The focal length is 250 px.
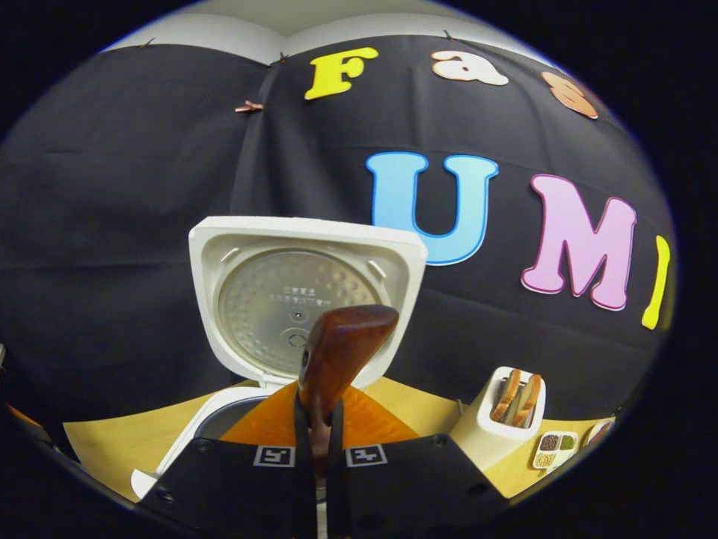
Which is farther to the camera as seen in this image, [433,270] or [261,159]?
[261,159]

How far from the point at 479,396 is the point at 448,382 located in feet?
0.707

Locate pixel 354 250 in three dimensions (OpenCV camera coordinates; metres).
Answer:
(-0.004, -0.020, 0.221)

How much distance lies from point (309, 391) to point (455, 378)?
1.924 ft

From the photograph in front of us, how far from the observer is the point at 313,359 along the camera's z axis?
0.084 meters

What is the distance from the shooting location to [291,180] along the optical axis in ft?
1.939

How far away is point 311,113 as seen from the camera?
1.755ft

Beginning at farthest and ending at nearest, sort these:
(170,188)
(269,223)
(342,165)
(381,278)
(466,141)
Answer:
1. (170,188)
2. (342,165)
3. (466,141)
4. (381,278)
5. (269,223)

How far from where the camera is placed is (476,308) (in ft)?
1.613

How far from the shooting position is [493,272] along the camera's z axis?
46.8 centimetres

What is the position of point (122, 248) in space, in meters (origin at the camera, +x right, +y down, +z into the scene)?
(-0.811, -0.094, 0.510)

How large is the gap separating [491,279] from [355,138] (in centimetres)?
50.2

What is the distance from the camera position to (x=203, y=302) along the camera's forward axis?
0.702ft

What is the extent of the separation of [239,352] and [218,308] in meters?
0.074

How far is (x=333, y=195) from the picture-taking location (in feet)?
1.893

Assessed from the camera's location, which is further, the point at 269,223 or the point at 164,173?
the point at 164,173

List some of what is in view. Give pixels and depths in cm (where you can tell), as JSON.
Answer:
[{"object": "spoon", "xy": [336, 348], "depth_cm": 8.1}, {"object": "white chopstick holder", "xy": [490, 430]}, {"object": "lid", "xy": [286, 292], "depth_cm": 23.5}]

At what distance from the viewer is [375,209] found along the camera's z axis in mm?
555
